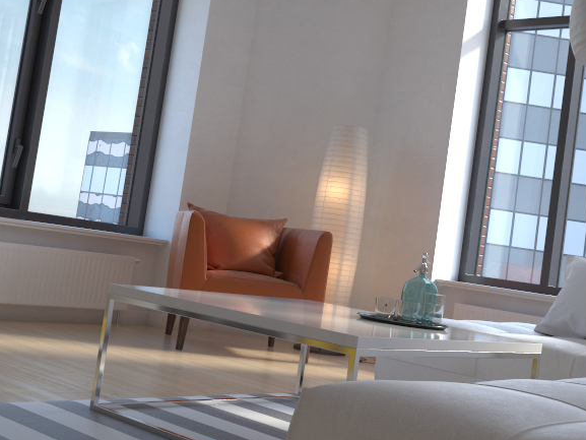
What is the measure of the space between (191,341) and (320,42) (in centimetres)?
243

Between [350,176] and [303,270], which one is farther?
[350,176]

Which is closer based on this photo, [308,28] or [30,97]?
[30,97]

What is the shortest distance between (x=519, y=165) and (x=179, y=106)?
2.43 metres

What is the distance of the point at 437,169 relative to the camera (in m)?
6.21

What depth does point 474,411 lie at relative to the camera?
4.92 feet

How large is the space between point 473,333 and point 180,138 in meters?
3.49

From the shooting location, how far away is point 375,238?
648cm

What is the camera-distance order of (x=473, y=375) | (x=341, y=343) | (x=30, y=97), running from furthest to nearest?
(x=30, y=97) → (x=473, y=375) → (x=341, y=343)

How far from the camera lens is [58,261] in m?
5.55

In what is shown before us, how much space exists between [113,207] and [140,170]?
1.09ft

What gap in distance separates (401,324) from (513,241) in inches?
134

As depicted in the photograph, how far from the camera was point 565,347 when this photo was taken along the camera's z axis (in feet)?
12.0

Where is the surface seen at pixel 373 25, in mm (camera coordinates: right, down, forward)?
(594, -1437, 6625)

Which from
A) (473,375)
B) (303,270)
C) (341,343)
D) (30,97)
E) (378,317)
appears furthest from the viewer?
(30,97)

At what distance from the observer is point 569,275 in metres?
4.38

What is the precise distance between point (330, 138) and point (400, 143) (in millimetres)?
574

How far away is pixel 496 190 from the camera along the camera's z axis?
6.41 meters

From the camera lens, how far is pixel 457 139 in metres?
6.25

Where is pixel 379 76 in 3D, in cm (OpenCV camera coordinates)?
(64, -106, 662)

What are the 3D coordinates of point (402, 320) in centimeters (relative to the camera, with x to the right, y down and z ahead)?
(38, 35, 312)

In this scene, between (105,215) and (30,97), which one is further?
(105,215)

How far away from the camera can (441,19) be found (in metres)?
6.33
